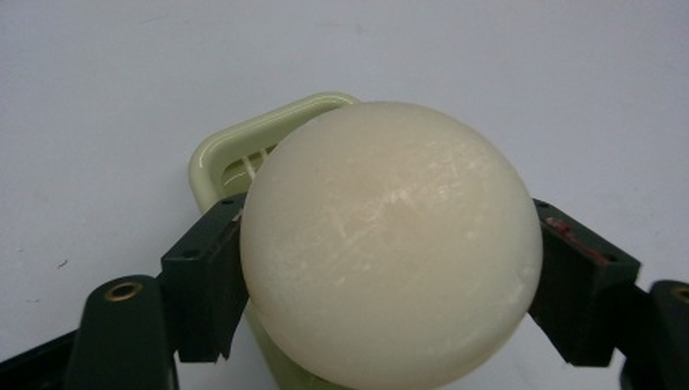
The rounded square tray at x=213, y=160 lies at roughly 15 centimeters from the camera.
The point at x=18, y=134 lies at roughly 18 centimeters from the camera.
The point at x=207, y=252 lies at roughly 7 centimeters from the camera.
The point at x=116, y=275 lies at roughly 15 centimeters from the camera.
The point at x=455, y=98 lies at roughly 21 centimeters from the camera.
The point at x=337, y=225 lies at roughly 7 centimeters from the camera.
